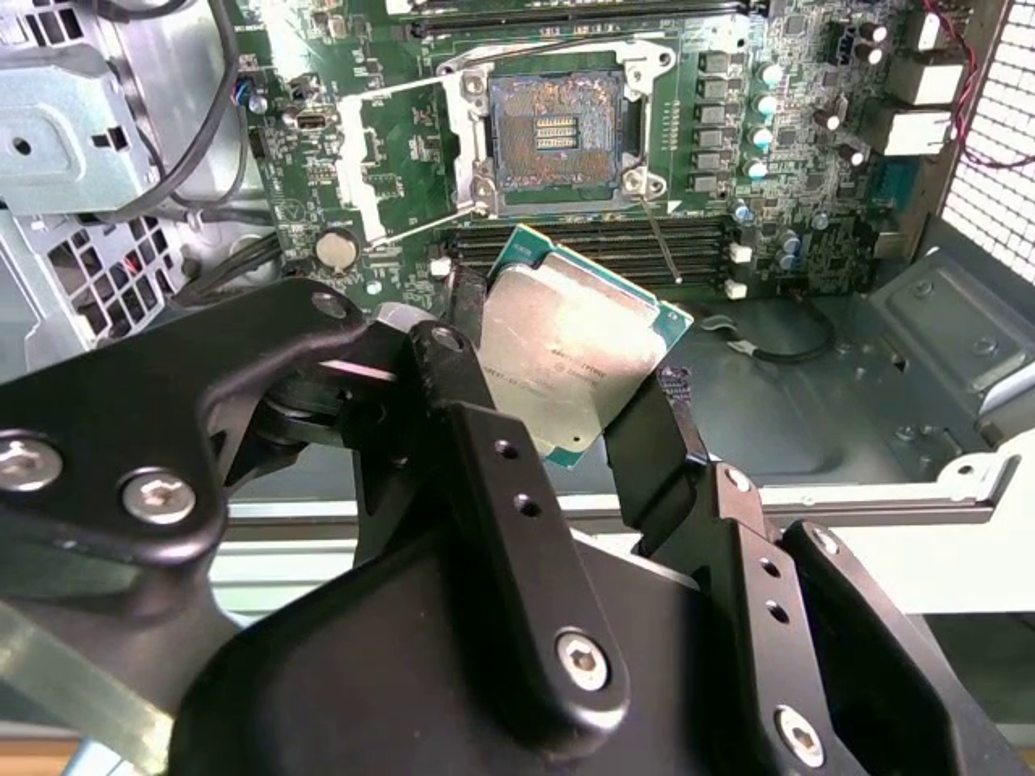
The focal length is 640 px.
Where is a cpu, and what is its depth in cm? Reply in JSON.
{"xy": [574, 346], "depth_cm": 14.3}
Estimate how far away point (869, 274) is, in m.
0.324
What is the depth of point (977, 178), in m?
0.249
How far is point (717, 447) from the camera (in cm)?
25.3
